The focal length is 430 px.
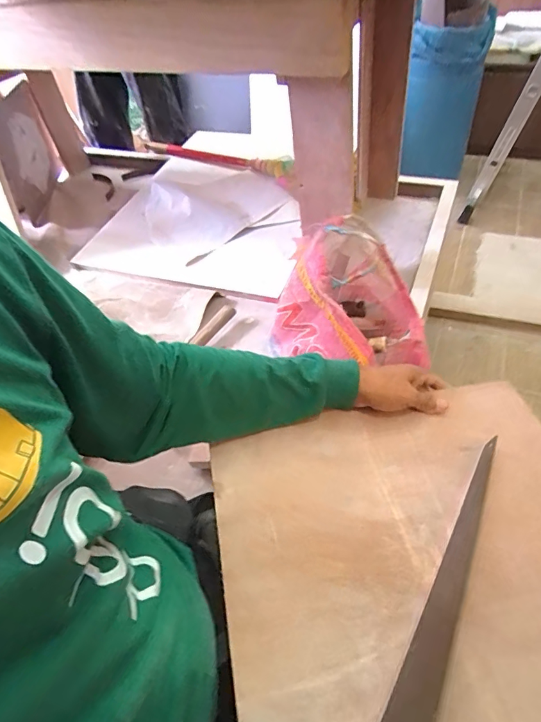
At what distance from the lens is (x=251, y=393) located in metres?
0.512

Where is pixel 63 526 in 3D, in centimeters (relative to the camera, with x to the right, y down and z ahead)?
(-11.8, 9.6, 25.3)

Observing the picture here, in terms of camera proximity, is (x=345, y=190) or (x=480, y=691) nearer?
(x=480, y=691)

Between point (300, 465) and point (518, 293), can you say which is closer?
point (300, 465)

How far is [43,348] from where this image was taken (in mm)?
295

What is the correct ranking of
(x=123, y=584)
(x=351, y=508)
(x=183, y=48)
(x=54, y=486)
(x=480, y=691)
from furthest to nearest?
(x=183, y=48) > (x=351, y=508) > (x=480, y=691) > (x=123, y=584) > (x=54, y=486)

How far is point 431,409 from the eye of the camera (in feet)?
1.887

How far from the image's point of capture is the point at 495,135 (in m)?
2.184

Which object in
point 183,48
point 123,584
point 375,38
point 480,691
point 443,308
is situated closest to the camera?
point 123,584

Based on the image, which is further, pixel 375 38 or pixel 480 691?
pixel 375 38

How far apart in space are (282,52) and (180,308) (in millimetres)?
549

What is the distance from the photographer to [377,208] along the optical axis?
1.314 m

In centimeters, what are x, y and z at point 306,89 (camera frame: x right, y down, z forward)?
(5.9, -41.5, 68.5)

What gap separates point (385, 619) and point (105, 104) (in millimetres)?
1915

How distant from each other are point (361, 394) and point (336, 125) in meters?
0.466

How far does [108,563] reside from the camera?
312 mm

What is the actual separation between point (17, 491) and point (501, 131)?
2.531 m

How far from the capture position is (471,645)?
379mm

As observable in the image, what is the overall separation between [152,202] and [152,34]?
0.595 metres

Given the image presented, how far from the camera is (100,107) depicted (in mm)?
1675

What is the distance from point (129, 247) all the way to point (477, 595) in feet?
3.781

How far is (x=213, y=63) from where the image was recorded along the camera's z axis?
2.266 feet

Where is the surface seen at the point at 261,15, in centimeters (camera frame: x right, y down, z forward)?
(-0.9, -48.7, 64.1)
